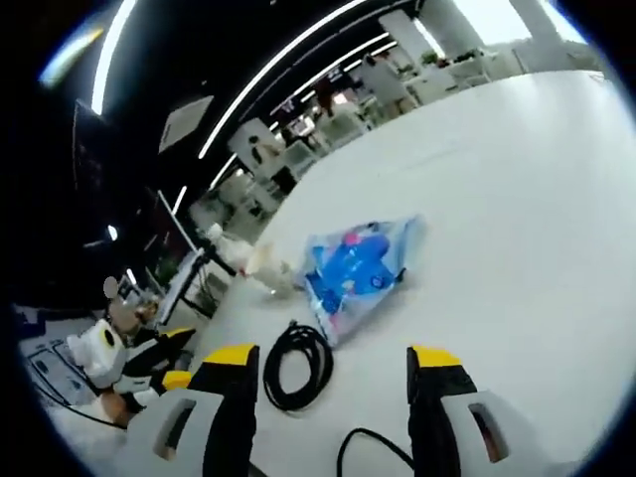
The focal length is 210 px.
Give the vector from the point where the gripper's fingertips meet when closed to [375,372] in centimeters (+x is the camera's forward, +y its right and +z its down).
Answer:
(4.7, 3.3, 6.5)

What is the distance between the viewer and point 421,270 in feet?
0.733

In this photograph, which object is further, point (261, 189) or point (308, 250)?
point (261, 189)

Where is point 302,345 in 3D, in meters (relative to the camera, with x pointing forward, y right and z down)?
(0.250, -0.034, 0.125)

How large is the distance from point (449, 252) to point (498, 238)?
0.063 m

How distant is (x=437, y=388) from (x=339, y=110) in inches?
104.45

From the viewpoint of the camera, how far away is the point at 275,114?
3038mm

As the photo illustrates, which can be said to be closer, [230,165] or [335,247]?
[335,247]

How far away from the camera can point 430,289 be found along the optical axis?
0.654 feet

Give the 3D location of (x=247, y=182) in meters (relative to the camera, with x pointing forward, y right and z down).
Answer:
(4.756, -2.008, -1.633)

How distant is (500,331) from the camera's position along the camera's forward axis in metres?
0.121

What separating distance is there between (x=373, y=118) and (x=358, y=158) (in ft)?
7.915

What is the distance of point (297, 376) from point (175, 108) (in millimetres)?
3224

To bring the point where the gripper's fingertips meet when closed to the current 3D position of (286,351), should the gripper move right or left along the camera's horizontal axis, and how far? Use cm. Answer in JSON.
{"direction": "left", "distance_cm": 7.1}

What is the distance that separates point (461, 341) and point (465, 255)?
9.5 centimetres

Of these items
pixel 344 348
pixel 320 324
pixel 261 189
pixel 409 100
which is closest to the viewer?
pixel 344 348

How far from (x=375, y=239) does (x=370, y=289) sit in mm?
98

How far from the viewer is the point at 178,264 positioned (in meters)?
0.702

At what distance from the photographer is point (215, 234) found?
0.336 metres

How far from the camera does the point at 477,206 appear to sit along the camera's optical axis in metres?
0.223

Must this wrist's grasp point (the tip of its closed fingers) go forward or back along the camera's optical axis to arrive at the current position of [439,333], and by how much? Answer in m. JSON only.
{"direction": "forward", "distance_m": 0.034}

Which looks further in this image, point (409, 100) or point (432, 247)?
point (409, 100)

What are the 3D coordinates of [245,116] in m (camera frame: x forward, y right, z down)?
(4.181, -2.063, -3.267)

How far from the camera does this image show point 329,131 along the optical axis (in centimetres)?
235.1

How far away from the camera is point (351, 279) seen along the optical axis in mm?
248

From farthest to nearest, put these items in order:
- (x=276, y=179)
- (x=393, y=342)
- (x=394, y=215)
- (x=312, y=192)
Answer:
(x=276, y=179) > (x=312, y=192) > (x=394, y=215) > (x=393, y=342)

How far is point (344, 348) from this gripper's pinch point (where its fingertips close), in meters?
0.107
